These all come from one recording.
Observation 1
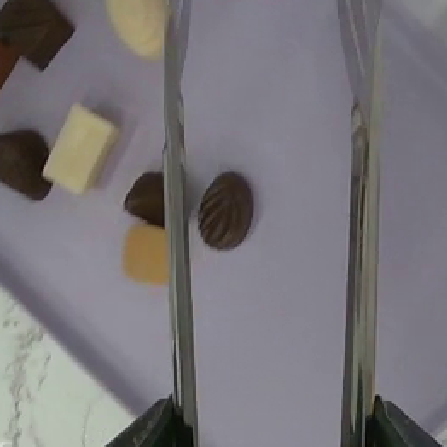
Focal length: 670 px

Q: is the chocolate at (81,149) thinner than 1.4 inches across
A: Yes.
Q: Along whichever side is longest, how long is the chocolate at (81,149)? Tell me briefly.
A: 1.5 inches, roughly.
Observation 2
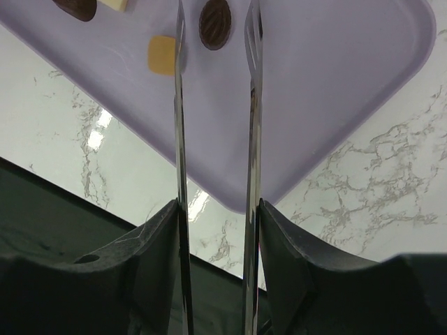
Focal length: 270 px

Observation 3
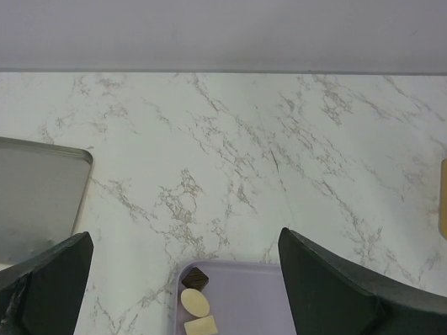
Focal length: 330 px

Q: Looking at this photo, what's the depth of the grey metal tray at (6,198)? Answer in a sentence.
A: It's 17.8 inches away.
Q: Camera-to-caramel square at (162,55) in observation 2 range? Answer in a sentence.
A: It's about 8.1 inches away.
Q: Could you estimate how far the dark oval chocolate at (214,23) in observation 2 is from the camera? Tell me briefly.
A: 7.8 inches, roughly.
